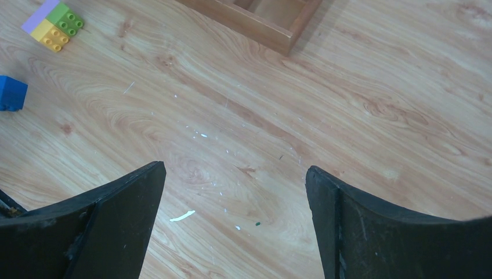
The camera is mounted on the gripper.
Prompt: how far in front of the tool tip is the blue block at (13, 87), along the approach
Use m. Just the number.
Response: 0.192

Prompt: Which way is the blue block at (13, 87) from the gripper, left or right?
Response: left

